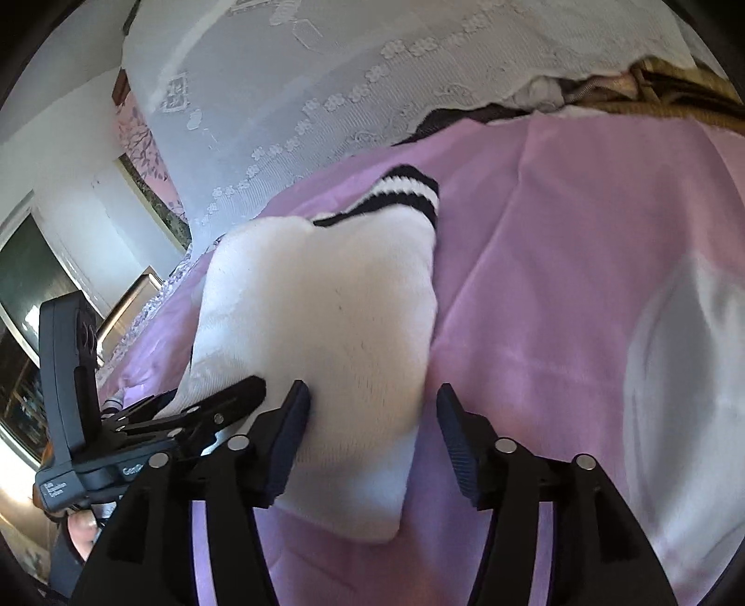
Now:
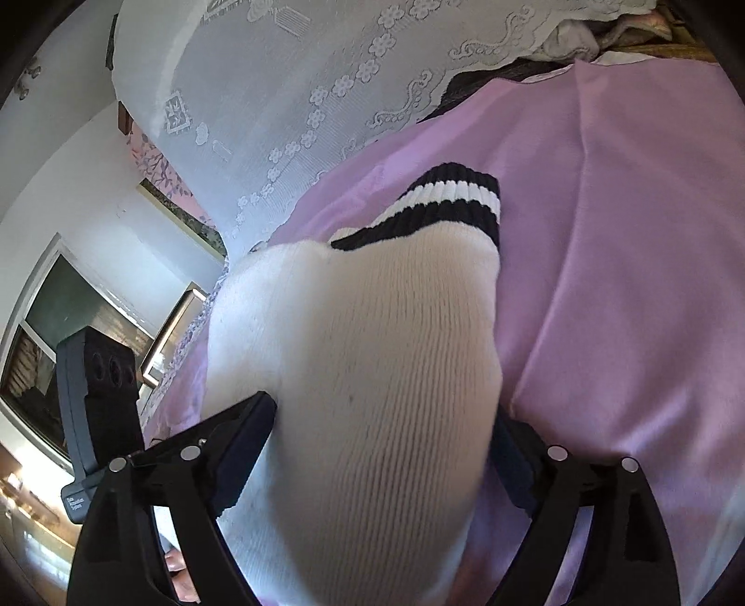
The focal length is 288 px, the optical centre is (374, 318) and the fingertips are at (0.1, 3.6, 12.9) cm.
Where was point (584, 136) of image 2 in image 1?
[520, 170]
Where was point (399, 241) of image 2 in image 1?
[367, 221]
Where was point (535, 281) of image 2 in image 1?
[461, 264]
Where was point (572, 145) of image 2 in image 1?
[509, 176]
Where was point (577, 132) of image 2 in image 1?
[516, 167]
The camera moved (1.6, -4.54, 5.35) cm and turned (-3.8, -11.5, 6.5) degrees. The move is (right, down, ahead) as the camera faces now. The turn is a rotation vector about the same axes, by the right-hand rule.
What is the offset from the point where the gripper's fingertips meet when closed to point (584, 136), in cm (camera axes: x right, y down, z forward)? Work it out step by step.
Match in image 1: (520, 170)
Lens distortion: too large to triangulate
Estimated depth ≈ 13.3 cm
Right of the camera ≈ 15.0 cm
Down from the camera ≈ -13.0 cm
Offset = (right, down, depth) − fingertips = (15.0, -13.0, 13.3) − (0.1, 3.6, 12.9) = (14.9, -16.6, 0.4) cm
Between the fingers? no
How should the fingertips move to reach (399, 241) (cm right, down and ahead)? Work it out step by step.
Match in image 1: (367, 221)
Lens distortion: small
Without the rotation = (367, 221) rotated by (3.8, 11.5, -6.5) degrees = (413, 196)
Parallax in y = 196 − 241 = -45 px
Pixels from centre = 196 − 318 = -122 px
Depth = (focal length × move down − pixels from centre × move ahead) ÷ parallax = (288 × (-4.54) − (-122) × 5.35) ÷ (-45) = (-1307.52 − (-652.7)) ÷ (-45) = -654.82 ÷ (-45) = 14.6 cm
Right of the camera = (x − centre x) × depth ÷ focal length = (399 − 374) × 14.6 ÷ 288 = 1.3 cm
Down from the camera = (y − centre y) × depth ÷ focal length = (241 − 318) × 14.6 ÷ 288 = -3.9 cm
Offset = (right, down, depth) − fingertips = (1.3, -3.9, 14.6) − (0.1, 3.6, 12.9) = (1.2, -7.5, 1.7) cm
Between the fingers? no
